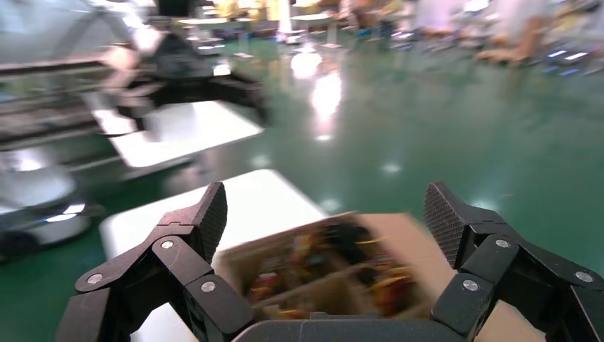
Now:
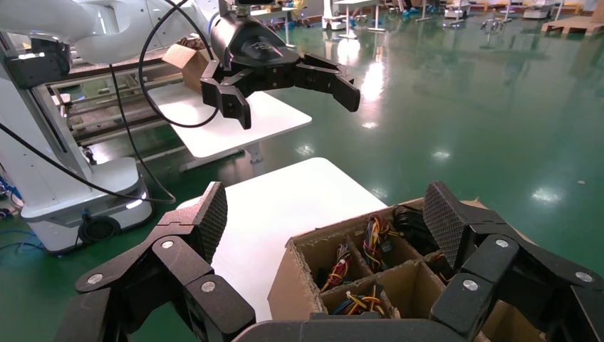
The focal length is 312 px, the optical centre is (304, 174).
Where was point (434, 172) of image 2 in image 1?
[381, 184]
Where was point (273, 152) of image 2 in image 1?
[224, 163]
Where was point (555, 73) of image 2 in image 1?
[489, 95]
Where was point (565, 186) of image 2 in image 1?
[497, 198]
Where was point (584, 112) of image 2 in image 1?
[511, 132]
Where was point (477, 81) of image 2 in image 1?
[422, 100]
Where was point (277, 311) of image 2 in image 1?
hidden
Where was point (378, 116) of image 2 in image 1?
[332, 129]
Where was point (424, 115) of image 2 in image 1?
[373, 130]
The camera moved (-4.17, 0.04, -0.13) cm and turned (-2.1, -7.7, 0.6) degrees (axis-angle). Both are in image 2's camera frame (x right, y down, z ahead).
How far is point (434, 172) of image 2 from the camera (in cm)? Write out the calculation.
Same point in image 1: (381, 184)
Lens distortion: small
Corrected for the turn = (381, 184) rotated by (2.1, 7.7, -0.6) degrees = (427, 172)
Parallax in x = 427 - 434 = -7 px, too small to triangulate
Depth by eye ~ 191.9 cm
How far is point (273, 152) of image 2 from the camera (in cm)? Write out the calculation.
Same point in image 1: (224, 163)
Lens distortion: small
Corrected for the turn = (224, 163) rotated by (2.1, 7.7, -0.6) degrees = (267, 153)
Parallax in x = 267 - 273 = -6 px, too small to triangulate
Depth by eye ~ 219.4 cm
